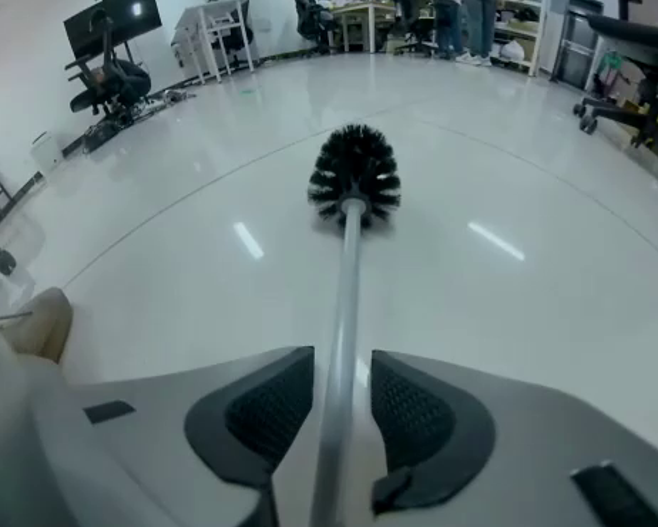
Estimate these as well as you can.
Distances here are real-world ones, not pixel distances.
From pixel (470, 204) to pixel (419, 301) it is 133 mm.
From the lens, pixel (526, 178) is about 211 mm away.
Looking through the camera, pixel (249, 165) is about 286 mm away.
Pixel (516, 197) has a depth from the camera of 192 mm.
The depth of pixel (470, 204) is 193 mm.
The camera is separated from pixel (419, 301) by 144 mm.
